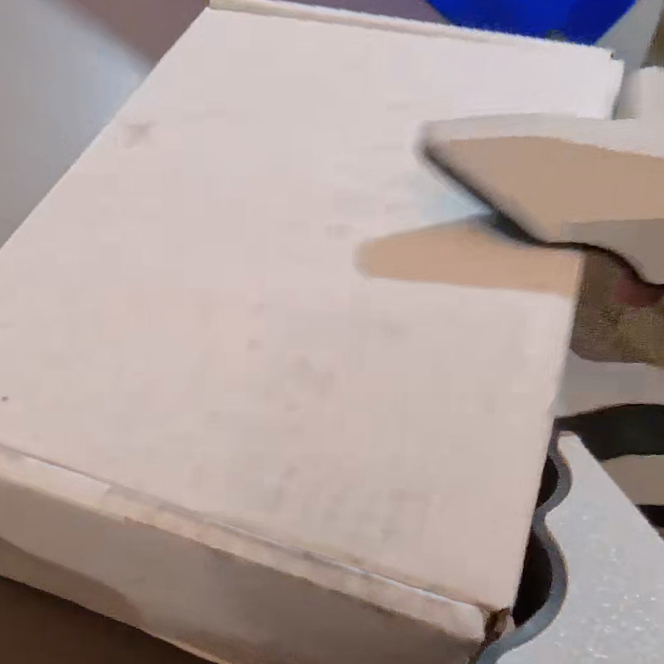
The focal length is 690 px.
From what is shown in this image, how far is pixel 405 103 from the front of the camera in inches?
6.42

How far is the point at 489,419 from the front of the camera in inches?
4.29

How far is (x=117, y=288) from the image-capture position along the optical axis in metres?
0.118

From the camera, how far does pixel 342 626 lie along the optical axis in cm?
9.3

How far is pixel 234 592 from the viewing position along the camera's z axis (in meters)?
0.095

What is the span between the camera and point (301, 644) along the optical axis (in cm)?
10.1

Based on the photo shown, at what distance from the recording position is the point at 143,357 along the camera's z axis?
109mm
